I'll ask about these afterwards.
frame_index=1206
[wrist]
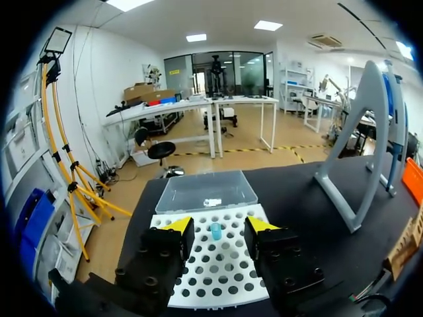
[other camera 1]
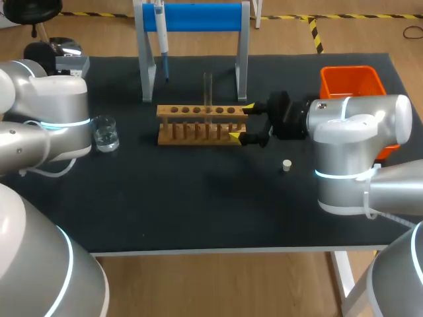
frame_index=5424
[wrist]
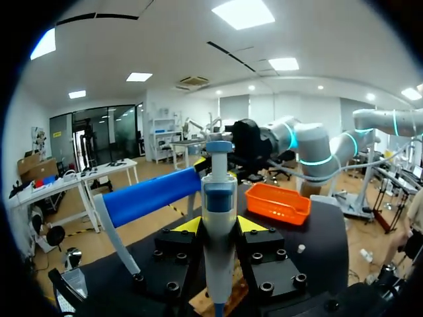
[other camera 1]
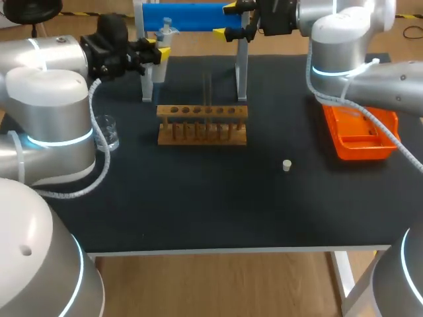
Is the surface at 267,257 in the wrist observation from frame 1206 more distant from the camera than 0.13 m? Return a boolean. False
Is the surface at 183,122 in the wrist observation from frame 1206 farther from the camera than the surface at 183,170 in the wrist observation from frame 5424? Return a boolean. True
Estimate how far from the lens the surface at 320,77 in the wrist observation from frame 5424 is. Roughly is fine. 2.3 m
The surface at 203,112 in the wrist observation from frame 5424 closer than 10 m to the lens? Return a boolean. True
